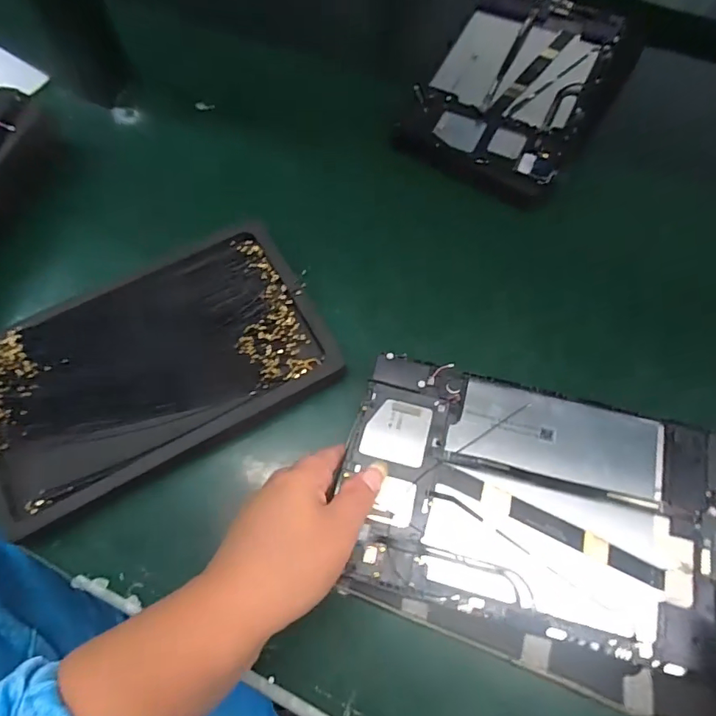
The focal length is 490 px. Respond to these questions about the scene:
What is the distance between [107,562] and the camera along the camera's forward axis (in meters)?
0.310

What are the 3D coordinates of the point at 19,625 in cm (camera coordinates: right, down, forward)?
(-25.3, 20.1, 35.7)

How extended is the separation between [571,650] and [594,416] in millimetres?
142

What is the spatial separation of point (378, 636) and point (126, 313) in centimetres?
29.6

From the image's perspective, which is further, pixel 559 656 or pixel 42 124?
pixel 42 124

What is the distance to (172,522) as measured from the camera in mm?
324

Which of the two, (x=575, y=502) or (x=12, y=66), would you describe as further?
(x=12, y=66)

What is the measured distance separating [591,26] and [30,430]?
0.620 metres

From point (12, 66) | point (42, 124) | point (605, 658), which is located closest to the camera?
point (605, 658)

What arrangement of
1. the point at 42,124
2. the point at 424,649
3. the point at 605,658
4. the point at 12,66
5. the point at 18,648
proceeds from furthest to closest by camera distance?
1. the point at 12,66
2. the point at 42,124
3. the point at 18,648
4. the point at 424,649
5. the point at 605,658

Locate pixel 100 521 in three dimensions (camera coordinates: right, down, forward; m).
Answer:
(-0.168, 0.107, 0.314)

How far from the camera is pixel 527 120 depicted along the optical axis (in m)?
0.449

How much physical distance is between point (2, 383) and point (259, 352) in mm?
184

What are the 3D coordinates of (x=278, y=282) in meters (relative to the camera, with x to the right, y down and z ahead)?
(-0.062, -0.059, 0.383)

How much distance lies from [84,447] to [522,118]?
0.454m

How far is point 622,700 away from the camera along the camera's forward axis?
259mm

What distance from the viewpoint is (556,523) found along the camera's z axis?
0.294 meters

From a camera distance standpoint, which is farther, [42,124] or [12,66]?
[12,66]

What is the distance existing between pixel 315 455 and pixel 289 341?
0.106 metres

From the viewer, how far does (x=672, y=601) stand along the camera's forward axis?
275mm

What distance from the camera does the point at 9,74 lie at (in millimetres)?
508

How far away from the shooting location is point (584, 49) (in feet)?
1.604

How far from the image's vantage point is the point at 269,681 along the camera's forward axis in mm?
287
